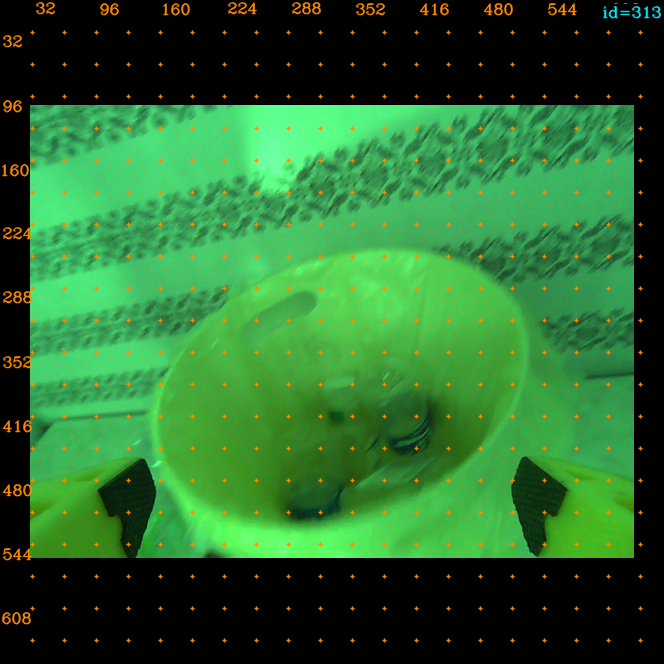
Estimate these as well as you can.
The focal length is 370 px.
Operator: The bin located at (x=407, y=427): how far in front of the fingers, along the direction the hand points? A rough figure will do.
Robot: 10 inches.
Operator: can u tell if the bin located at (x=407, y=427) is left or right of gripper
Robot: Right.
